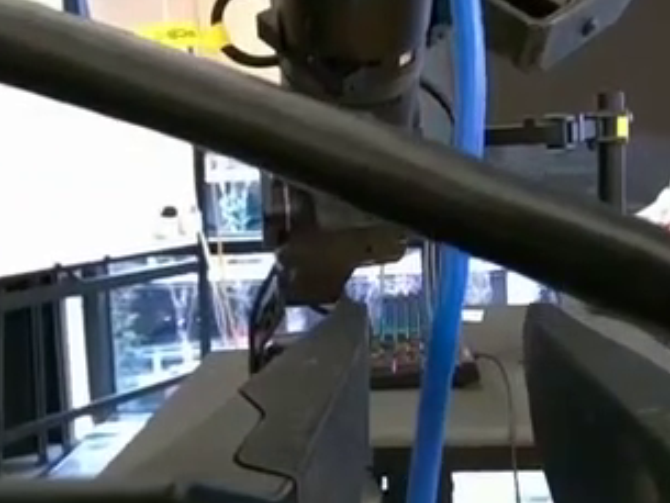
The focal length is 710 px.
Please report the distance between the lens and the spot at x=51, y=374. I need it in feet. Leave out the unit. 9.6
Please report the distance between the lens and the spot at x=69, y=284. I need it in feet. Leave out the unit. 9.2
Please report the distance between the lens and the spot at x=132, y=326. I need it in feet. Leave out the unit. 10.6
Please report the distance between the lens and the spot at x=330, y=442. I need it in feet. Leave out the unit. 0.2
